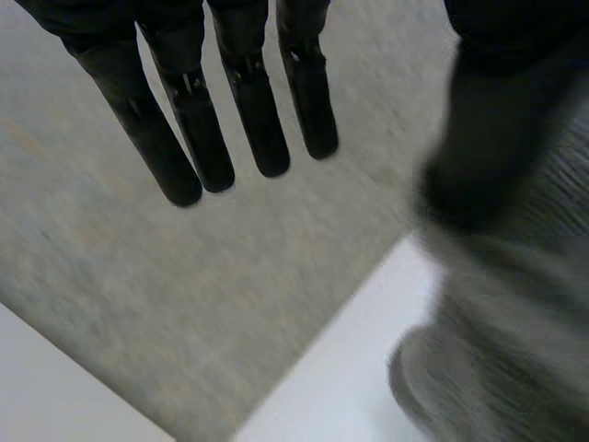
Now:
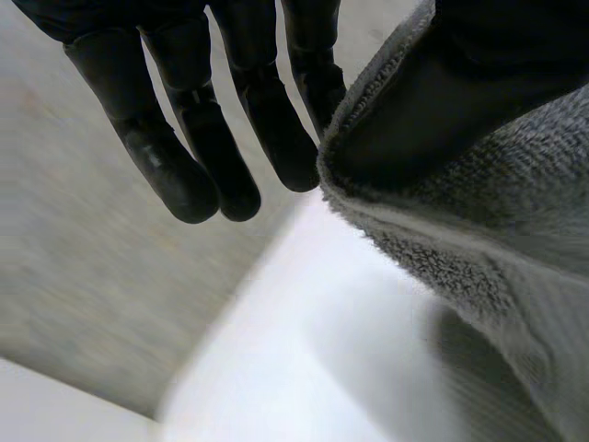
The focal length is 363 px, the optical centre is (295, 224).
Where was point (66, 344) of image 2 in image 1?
[150, 380]
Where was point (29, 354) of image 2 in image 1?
[122, 383]
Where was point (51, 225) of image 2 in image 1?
[154, 275]
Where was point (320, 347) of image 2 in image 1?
[369, 427]
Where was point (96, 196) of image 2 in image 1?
[192, 254]
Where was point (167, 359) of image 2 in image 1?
[231, 410]
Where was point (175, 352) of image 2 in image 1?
[239, 404]
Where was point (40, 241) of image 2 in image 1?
[145, 287]
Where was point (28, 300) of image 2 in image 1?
[128, 336]
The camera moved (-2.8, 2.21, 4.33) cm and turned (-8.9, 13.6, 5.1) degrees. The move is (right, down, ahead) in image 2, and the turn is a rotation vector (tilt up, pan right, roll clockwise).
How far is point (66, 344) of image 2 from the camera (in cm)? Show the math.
In image 1: (150, 380)
Lens distortion: small
Without the rotation = (150, 380) rotated by (8.9, -13.6, -5.1) degrees = (64, 349)
Parallax in y = 349 − 344 = 5 px, too small to triangulate
Depth ≈ 53.8 cm
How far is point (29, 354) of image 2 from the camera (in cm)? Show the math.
In image 1: (122, 383)
Lens distortion: small
Without the rotation = (122, 383) rotated by (8.9, -13.6, -5.1) degrees = (31, 357)
Parallax in y = 357 − 354 = 3 px, too small to triangulate
Depth ≈ 52.2 cm
